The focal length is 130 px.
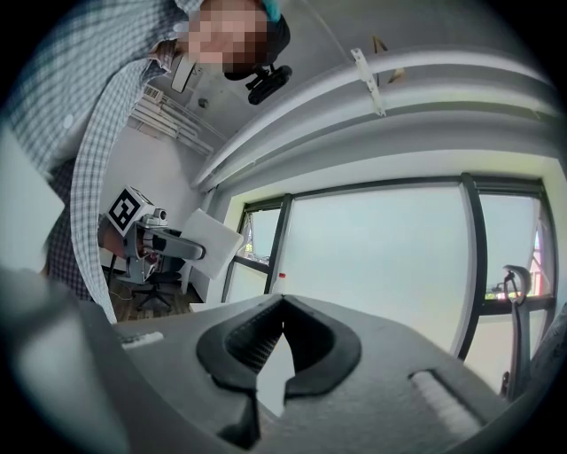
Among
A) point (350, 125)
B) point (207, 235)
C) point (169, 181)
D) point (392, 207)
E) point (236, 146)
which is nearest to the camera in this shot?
point (207, 235)

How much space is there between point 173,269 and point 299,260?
1.202 meters

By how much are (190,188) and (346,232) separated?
9.563 ft

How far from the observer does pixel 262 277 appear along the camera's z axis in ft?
5.009

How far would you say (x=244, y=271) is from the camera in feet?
5.839

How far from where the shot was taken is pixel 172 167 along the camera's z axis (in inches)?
82.28

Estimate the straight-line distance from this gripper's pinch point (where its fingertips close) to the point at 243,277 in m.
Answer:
1.886

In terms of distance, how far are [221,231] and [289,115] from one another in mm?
1178

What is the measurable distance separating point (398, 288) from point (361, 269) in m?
0.320

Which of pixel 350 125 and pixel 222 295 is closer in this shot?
pixel 350 125

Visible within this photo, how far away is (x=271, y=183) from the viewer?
1.418 metres

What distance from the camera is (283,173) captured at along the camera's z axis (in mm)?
1333

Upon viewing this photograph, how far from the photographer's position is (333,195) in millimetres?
1309

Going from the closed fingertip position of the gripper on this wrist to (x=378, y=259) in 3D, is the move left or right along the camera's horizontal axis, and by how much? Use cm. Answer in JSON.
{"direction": "right", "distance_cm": 73.4}

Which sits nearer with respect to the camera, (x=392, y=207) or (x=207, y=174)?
(x=392, y=207)

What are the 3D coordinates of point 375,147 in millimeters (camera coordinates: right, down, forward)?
(644, -558, 769)

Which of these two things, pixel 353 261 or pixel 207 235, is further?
pixel 353 261

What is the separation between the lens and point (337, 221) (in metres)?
1.214

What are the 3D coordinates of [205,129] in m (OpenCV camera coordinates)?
(-1.719, -2.094, 2.307)

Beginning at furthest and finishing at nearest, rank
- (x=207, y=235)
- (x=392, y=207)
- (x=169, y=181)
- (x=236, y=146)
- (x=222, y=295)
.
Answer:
(x=169, y=181) > (x=222, y=295) > (x=236, y=146) > (x=392, y=207) > (x=207, y=235)

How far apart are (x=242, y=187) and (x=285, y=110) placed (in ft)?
4.238

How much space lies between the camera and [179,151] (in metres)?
2.150

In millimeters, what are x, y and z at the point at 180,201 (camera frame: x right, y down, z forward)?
(-2073, -479, 2246)

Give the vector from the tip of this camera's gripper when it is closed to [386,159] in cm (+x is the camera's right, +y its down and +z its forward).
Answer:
(70.5, -51.0, 62.6)

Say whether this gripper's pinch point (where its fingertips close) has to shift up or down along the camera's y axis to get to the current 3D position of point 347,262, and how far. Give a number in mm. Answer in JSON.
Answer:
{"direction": "down", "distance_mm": 258}

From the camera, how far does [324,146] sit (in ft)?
3.506

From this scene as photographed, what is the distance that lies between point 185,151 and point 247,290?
9.780 ft
